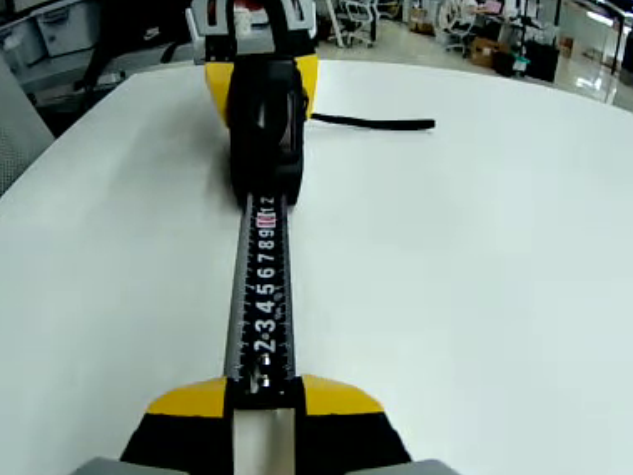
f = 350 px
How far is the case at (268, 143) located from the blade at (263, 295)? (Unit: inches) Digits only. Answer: 3.5
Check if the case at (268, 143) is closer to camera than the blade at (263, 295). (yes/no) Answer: No
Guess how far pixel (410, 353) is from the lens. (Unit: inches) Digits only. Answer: 6.0
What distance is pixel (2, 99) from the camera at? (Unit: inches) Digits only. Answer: 9.4
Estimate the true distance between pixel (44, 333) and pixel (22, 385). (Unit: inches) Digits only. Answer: 1.3
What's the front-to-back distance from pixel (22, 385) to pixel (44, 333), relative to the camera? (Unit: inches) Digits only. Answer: 1.0
